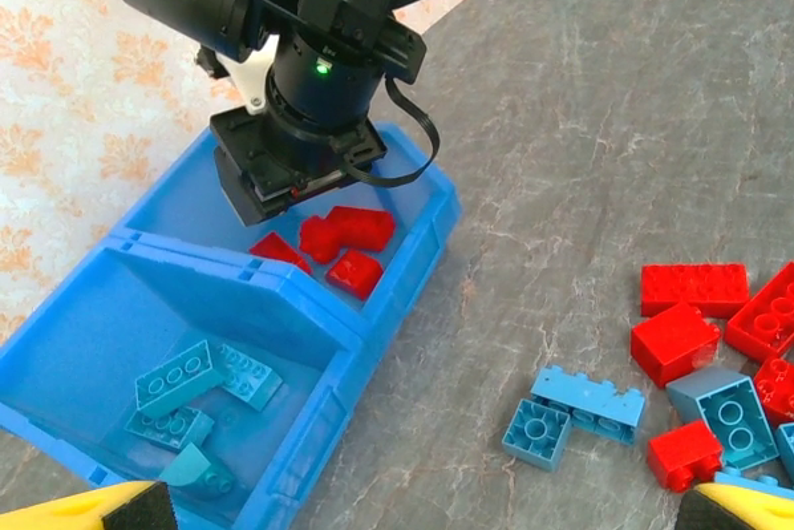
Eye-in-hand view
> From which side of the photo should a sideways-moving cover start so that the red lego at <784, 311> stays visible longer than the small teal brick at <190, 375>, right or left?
left
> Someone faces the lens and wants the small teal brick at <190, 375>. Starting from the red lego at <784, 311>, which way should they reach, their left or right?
right
